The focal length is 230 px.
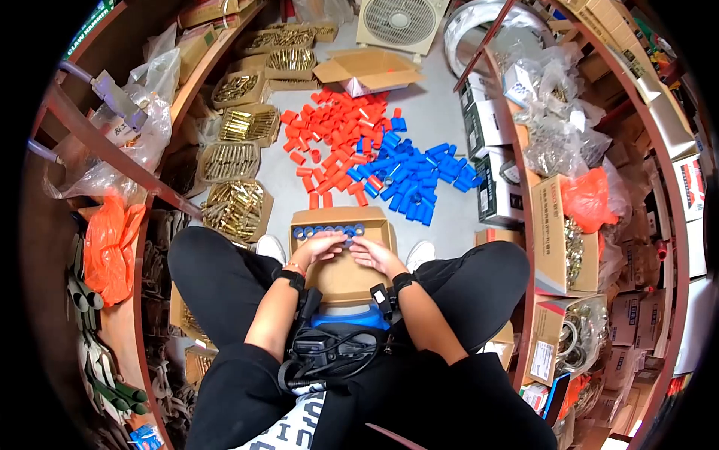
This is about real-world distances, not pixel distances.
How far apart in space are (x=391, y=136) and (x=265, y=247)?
0.569 meters

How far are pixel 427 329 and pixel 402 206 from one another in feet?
1.597

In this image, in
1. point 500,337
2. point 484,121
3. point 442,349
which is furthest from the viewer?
point 484,121

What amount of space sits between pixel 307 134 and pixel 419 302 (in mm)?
661

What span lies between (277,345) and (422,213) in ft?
1.990

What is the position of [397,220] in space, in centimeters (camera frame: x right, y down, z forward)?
(9.3, -2.6, 75.2)

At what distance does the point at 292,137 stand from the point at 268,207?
10.41 inches

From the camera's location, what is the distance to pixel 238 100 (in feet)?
2.136

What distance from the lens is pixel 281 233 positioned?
0.684 metres

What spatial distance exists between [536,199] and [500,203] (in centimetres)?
22.6

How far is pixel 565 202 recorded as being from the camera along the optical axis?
1.295 ft

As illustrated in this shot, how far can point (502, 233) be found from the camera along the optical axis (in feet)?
2.184

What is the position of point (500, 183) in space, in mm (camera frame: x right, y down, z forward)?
(458, -158, 702)

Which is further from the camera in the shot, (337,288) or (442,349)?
(337,288)

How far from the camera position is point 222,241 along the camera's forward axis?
1.035 feet

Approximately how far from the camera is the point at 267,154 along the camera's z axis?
73.4 cm

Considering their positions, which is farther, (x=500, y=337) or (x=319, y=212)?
(x=319, y=212)

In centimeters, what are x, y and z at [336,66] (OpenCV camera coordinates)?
(-11.9, -58.7, 68.4)

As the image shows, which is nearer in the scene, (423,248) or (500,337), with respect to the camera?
(500,337)

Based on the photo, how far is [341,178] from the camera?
0.728 metres

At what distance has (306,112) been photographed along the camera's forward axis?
747mm

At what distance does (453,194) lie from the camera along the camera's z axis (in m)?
0.804

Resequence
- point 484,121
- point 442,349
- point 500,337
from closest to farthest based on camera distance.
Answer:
point 442,349, point 500,337, point 484,121
